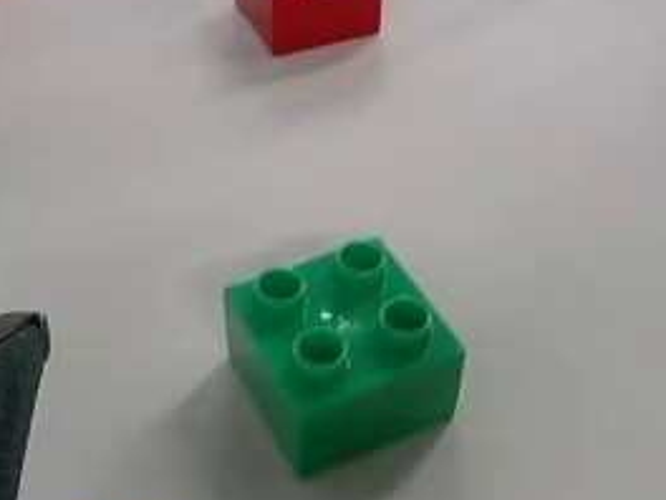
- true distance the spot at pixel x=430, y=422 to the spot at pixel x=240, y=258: 54 millimeters
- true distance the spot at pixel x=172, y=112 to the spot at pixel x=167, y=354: 78 millimeters
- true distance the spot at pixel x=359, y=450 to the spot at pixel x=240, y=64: 123 millimeters
